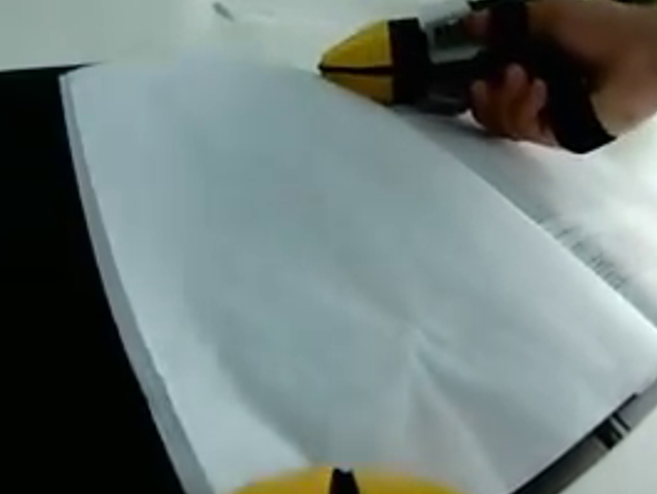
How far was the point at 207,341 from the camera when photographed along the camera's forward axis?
0.492 feet

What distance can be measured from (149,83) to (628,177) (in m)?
0.33

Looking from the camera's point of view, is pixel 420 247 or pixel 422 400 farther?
pixel 420 247

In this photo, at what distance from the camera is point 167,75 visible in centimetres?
29.2

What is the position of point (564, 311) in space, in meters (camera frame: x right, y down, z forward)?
(0.093, 0.026, 0.191)

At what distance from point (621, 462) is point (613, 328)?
0.06 m

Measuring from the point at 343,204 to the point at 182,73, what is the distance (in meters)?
0.15

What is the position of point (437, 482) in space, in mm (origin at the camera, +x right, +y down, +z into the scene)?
(29, 63, 128)

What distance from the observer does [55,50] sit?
0.30 metres

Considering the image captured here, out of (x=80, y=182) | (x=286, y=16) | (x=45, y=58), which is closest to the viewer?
(x=80, y=182)

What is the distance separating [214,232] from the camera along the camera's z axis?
190 millimetres

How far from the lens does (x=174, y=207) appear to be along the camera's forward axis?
0.647 ft

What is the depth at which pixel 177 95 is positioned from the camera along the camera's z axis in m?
0.27

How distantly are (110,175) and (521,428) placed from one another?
18.3 cm

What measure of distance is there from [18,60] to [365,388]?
296 mm

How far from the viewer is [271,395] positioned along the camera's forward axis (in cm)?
14.0

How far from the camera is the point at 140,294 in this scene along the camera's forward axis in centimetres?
15.8

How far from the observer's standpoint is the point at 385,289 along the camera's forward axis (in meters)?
0.18

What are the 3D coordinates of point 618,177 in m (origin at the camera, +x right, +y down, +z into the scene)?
(0.205, -0.048, 0.327)

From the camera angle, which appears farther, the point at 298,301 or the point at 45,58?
the point at 45,58

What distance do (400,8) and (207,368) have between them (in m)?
0.67

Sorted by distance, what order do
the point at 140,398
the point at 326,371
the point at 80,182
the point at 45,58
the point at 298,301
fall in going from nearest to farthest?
the point at 140,398
the point at 326,371
the point at 298,301
the point at 80,182
the point at 45,58

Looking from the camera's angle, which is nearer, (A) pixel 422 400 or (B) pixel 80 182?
(A) pixel 422 400
